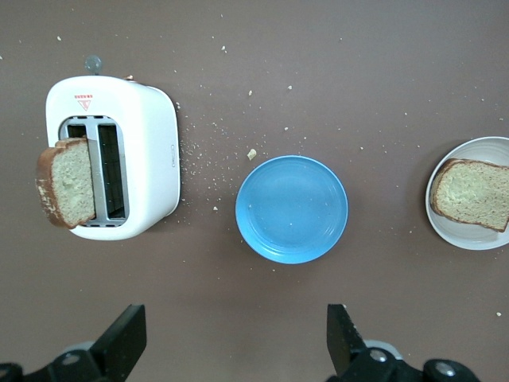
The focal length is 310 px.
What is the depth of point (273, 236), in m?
0.576
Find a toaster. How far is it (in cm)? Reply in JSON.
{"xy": [128, 159], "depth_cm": 40.2}
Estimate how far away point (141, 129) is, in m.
0.406
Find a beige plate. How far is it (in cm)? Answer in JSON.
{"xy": [469, 239], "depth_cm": 55.6}
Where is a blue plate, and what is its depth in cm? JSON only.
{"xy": [292, 208], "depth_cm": 56.4}
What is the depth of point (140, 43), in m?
0.524
